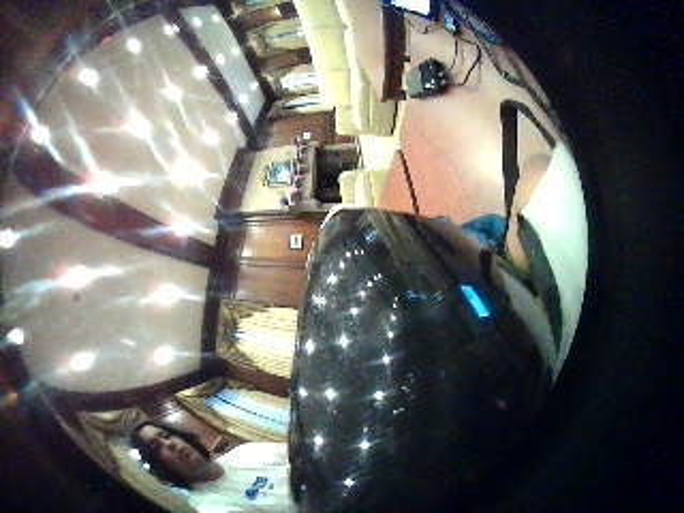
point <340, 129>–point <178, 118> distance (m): 3.69
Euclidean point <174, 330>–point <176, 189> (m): 3.14
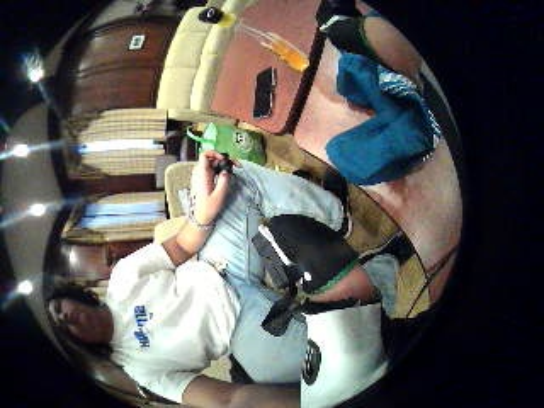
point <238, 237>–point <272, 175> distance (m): 0.20
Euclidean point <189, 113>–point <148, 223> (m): 2.71
